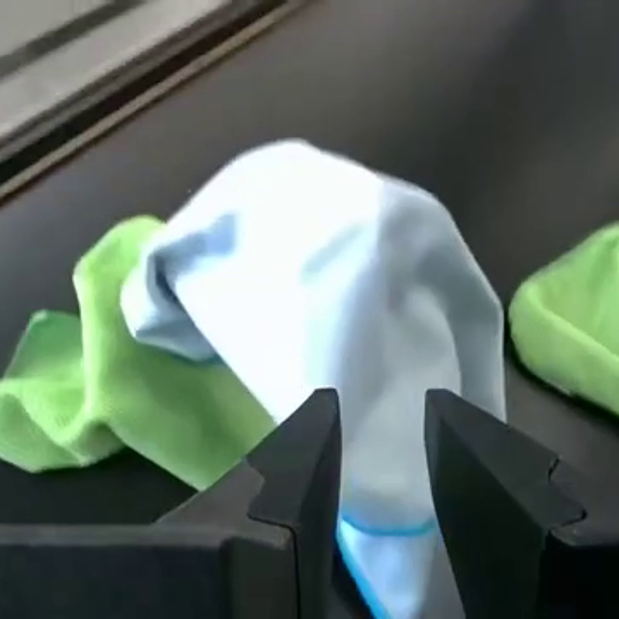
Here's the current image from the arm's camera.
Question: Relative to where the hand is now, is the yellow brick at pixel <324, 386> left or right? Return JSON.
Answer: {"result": null}

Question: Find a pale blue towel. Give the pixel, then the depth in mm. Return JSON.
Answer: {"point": [329, 274], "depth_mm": 210}

